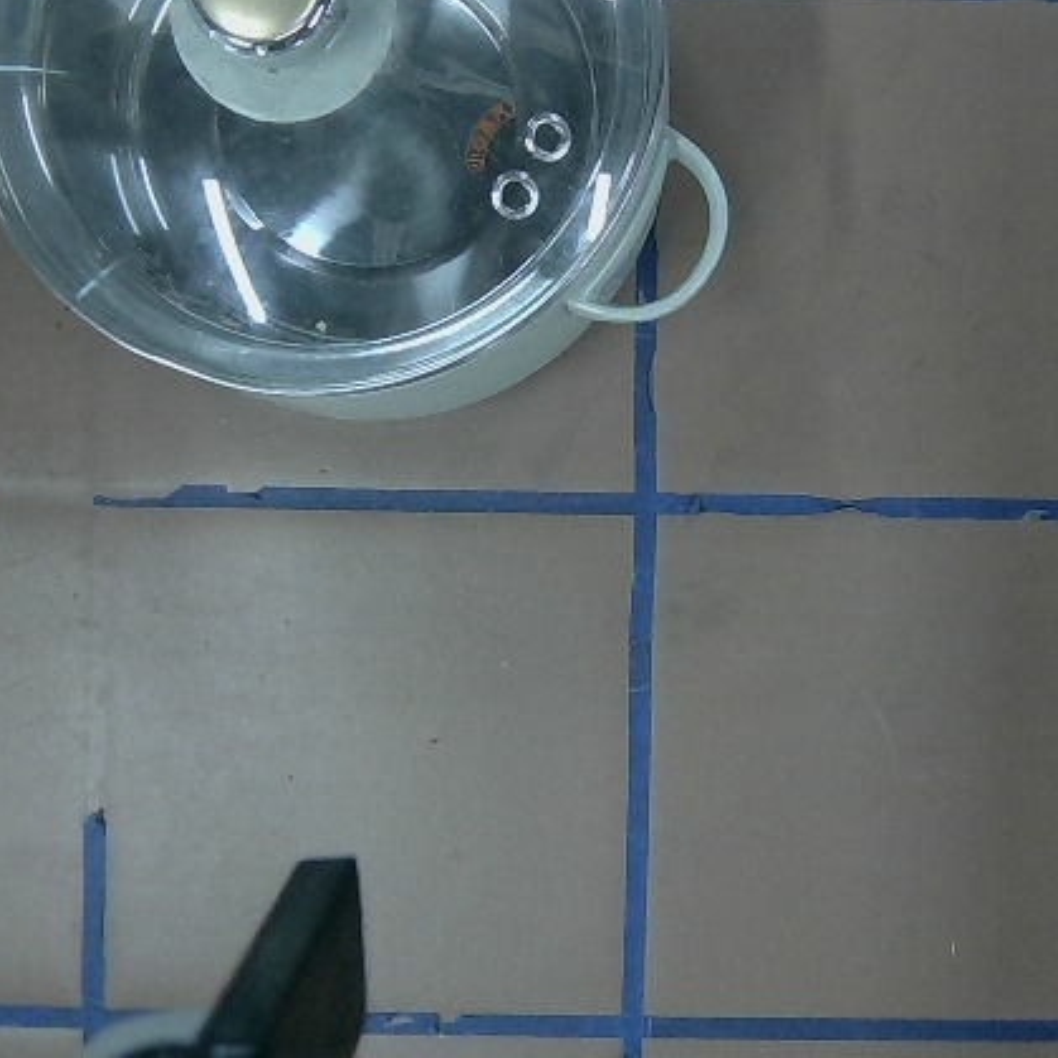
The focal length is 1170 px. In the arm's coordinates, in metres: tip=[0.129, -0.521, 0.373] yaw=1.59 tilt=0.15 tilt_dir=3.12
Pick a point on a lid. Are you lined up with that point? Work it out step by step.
Lid: at (311, 112)
Spot straight below the gripper: (651, 629)
Gap right in the image ≈ -0.108 m
Gap up in the image ≈ 0.179 m
Image right, in the arm's axes = (cos(yaw), sin(yaw)) = (cos(1.59), sin(1.59)) = (-0.019, 1.000)
Image up, in the arm's axes = (-sin(yaw), cos(yaw)) = (-1.000, -0.019)
Move = gap right × image right + gap up × image up = -0.108 × (-0.019, 1.000) + 0.179 × (-1.000, -0.019) = (-0.177, -0.111) m
Target = tip + move = (0.129, -0.521) + (-0.177, -0.111) = (-0.048, -0.632) m
Length of the move = √((-0.177)² + (-0.111)²) = 0.209 m
Lined up (within 0.02 m)? 0.209 ≥ 0.02, so no
